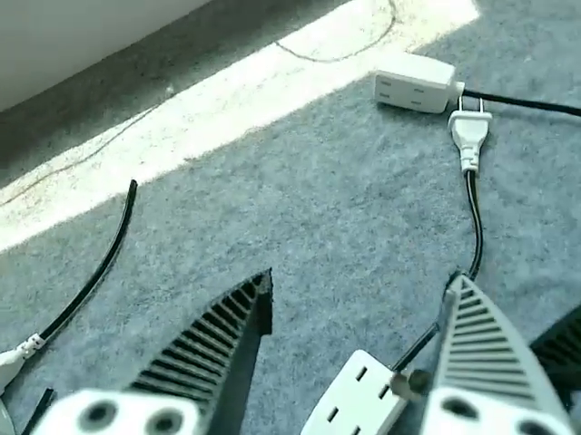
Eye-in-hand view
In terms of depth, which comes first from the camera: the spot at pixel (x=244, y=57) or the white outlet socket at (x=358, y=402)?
Between the spot at pixel (x=244, y=57) and the white outlet socket at (x=358, y=402), the lens is nearest to the white outlet socket at (x=358, y=402).
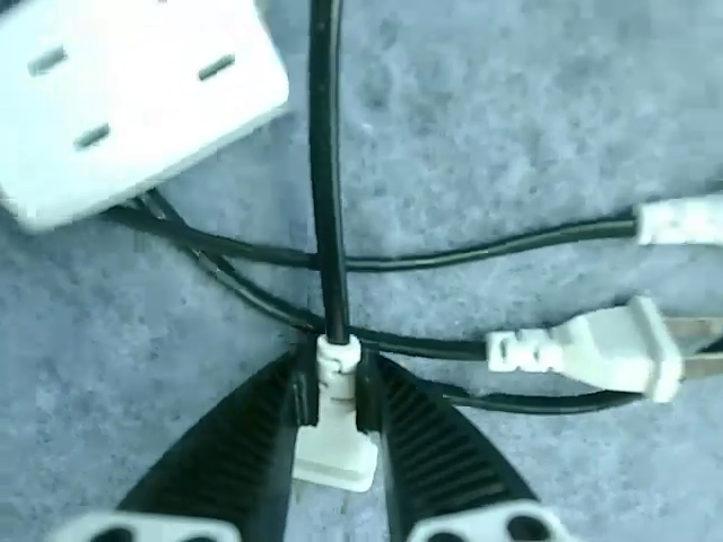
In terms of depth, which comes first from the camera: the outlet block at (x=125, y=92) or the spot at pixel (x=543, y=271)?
Between the outlet block at (x=125, y=92) and the spot at pixel (x=543, y=271), the lens is nearest to the outlet block at (x=125, y=92).
